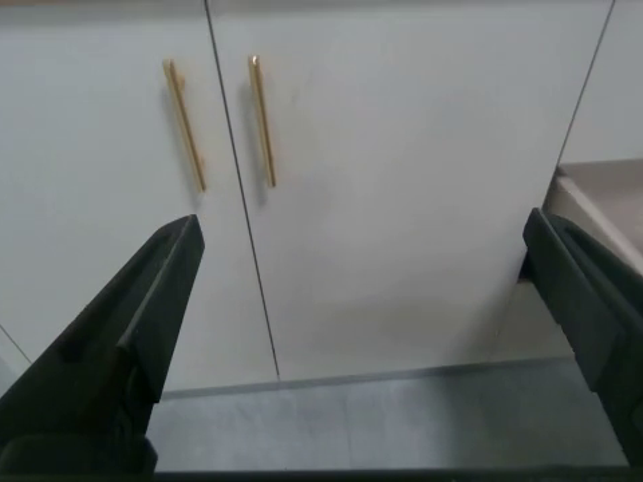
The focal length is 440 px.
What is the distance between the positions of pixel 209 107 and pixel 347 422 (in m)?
0.63

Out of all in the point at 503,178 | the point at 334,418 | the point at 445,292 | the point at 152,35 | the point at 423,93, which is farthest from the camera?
the point at 334,418

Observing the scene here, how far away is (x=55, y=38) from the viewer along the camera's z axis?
1.236 ft

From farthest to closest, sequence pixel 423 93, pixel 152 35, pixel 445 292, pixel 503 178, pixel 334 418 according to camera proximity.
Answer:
pixel 334 418
pixel 445 292
pixel 503 178
pixel 423 93
pixel 152 35

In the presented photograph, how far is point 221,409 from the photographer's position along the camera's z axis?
838 mm

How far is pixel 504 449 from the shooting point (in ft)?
2.50

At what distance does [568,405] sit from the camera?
82.5cm

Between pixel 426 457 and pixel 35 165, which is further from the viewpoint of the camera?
pixel 426 457

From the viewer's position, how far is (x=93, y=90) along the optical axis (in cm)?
40.9

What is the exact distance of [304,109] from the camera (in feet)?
1.46

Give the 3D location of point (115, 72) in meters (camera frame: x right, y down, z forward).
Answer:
(-0.187, -0.153, 0.401)

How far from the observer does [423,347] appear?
754 mm

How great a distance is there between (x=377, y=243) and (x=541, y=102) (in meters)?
0.25

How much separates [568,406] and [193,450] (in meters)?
0.71

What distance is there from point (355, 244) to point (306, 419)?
41.9 cm

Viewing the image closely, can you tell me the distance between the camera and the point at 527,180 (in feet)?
1.77

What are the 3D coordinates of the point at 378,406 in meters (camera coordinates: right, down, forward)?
(0.110, 0.320, 0.835)

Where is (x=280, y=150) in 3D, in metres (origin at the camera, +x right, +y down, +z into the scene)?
(-0.044, -0.098, 0.473)

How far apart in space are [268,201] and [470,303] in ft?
1.24

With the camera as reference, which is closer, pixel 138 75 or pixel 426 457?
pixel 138 75

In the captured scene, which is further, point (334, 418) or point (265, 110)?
point (334, 418)

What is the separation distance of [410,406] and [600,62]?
64.9 centimetres

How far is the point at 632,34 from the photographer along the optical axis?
0.43m
